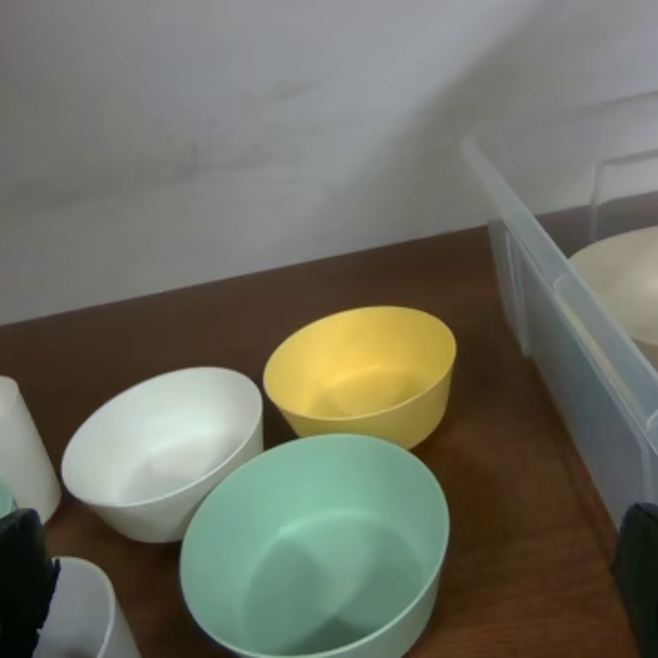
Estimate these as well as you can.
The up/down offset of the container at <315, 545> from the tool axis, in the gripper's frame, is 161 mm down.
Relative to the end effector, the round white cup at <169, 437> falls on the left.
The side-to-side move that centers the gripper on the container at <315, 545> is 12 mm to the left.
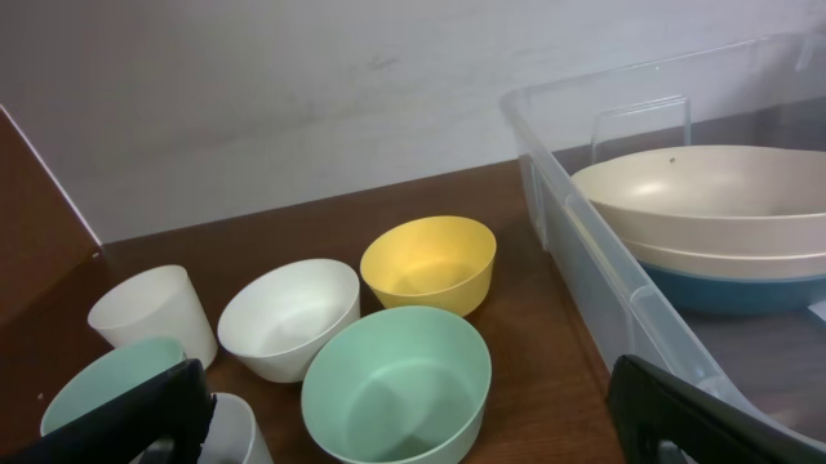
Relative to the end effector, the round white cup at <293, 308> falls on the left.
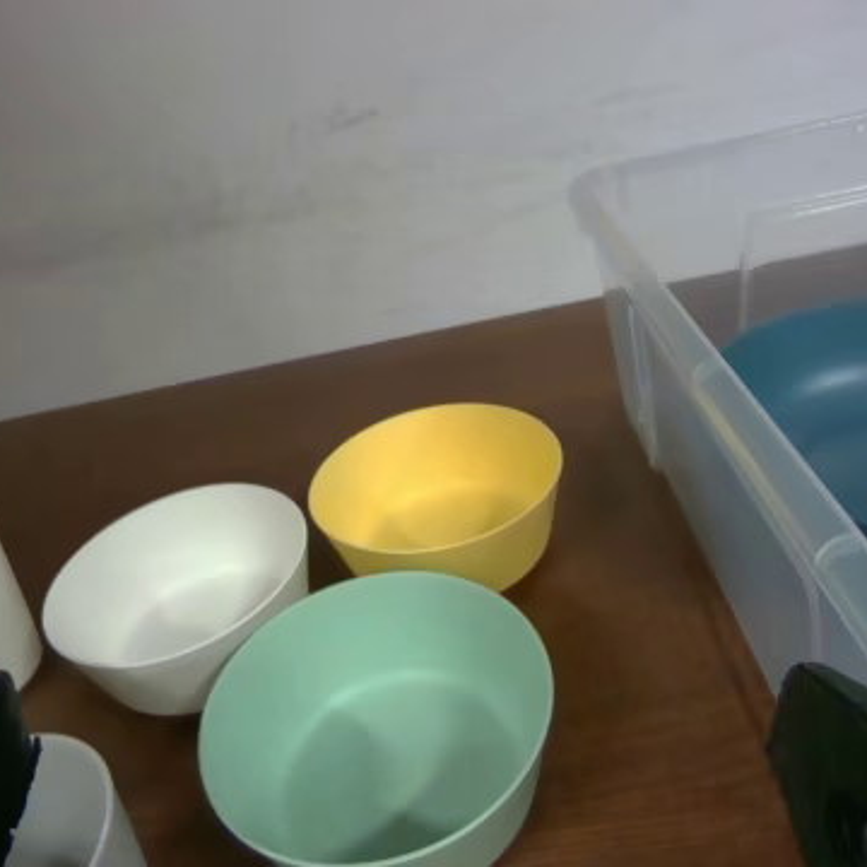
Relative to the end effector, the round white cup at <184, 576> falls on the left.
